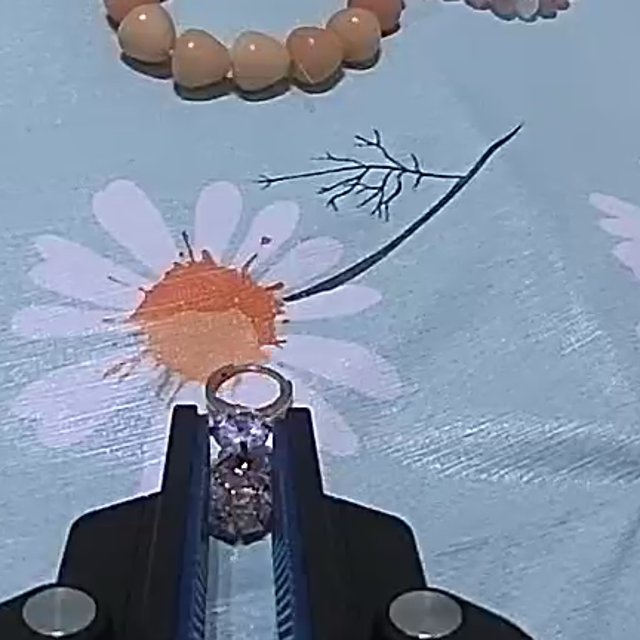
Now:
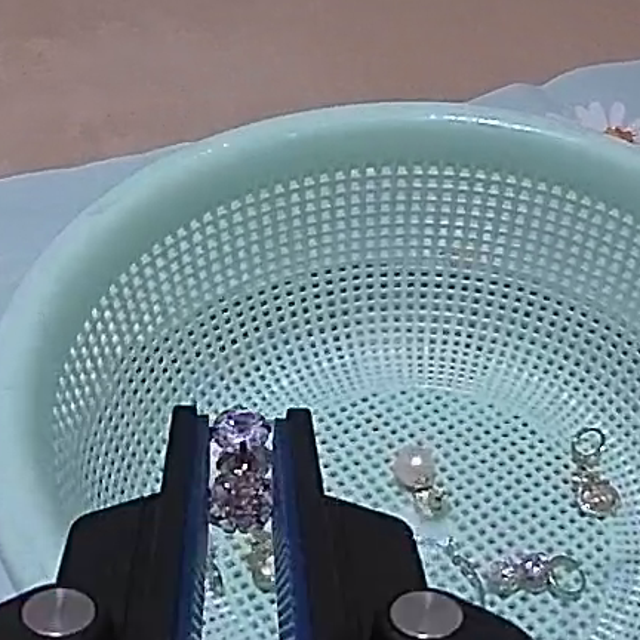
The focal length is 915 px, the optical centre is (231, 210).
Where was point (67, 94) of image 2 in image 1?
out of view
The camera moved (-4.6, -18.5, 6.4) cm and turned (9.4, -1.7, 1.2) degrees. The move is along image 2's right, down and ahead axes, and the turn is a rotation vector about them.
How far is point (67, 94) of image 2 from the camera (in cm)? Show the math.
In image 1: out of view, so can't triangulate
Depth by eye ≈ 44.7 cm
